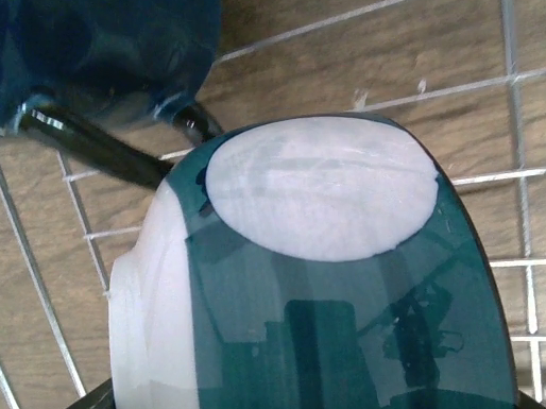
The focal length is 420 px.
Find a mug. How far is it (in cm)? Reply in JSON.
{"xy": [308, 329], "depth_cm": 6.5}
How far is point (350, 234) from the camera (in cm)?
7.2
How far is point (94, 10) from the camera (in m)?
0.10
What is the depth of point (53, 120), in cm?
10.4
